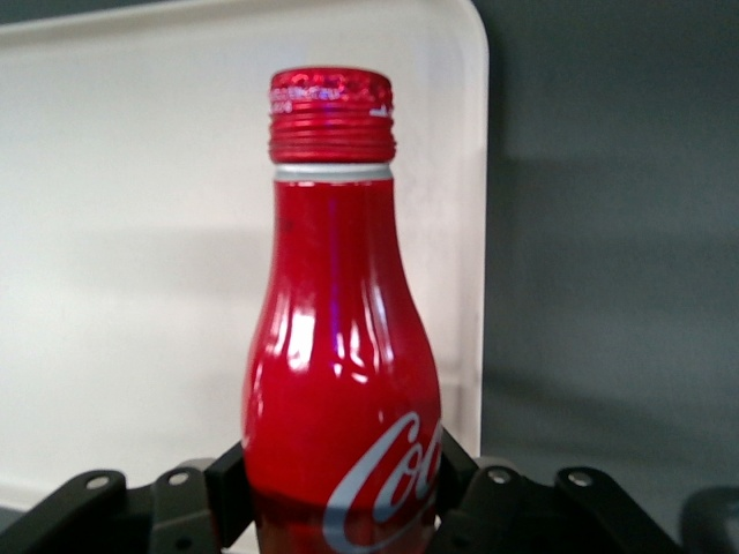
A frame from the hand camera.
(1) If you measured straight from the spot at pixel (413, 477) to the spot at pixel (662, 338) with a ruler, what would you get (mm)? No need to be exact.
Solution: 126
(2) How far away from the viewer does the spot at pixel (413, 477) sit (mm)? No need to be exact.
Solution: 110
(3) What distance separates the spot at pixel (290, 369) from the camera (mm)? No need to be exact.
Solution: 101
